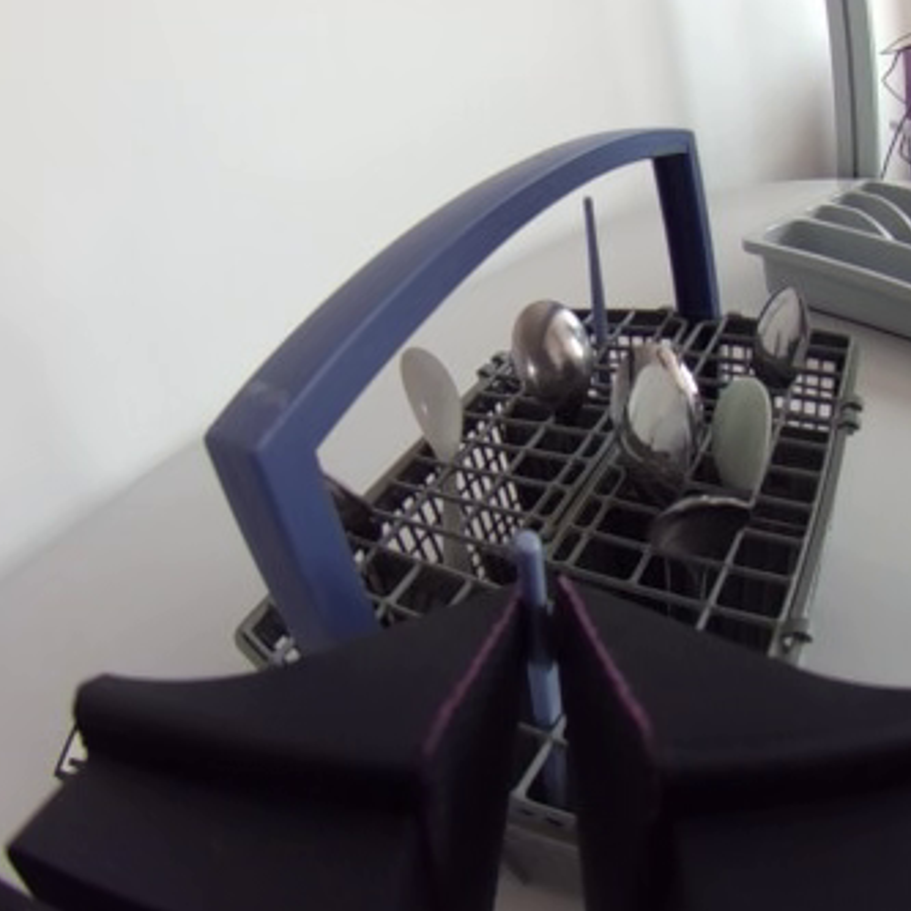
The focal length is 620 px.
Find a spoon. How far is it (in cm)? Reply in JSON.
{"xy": [548, 343], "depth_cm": 21.5}
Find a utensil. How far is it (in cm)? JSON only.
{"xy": [433, 392], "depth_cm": 21.1}
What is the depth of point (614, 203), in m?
0.829
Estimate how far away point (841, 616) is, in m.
0.263
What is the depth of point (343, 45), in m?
0.503
